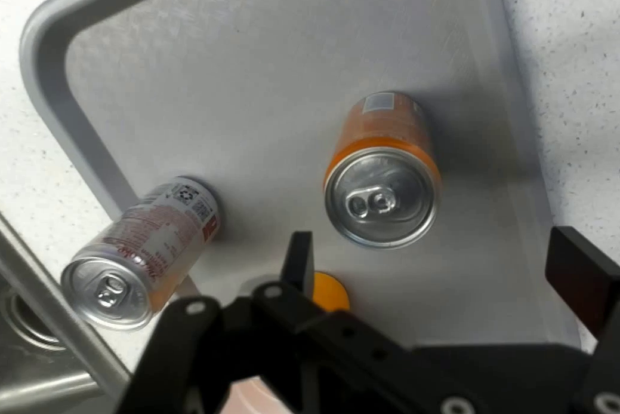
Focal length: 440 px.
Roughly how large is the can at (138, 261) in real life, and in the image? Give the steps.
Real size ≈ 11.1 cm
Opposite edges: (82, 316), (210, 193)
Size in pixels = sqrt((210 - 82)^2 + (316 - 193)^2) = 178 px
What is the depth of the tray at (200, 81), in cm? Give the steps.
Real size ≈ 32.4 cm
Opposite edges: (76, 166), (539, 166)
Size in pixels = 539 - 76 = 463 px
Distance from the camera = focal length * real size / size in pixels = 440 * 32.4 / 463 = 30.8 cm
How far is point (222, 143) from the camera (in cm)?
31.3
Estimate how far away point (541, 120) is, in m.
0.286
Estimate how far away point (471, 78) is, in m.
0.276
